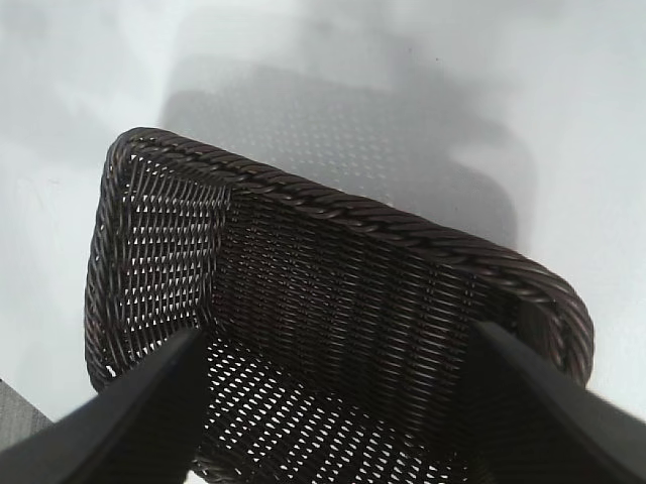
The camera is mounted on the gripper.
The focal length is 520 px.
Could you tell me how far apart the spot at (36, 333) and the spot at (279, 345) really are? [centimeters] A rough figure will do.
Around 26 centimeters, point to point.
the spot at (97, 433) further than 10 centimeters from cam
no
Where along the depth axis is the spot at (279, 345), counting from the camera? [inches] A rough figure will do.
Somewhere near 15 inches.
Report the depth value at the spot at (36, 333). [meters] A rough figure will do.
The depth is 0.49 meters.
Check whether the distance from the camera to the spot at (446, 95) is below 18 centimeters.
no
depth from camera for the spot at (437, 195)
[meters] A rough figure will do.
Estimated at 0.32 meters.
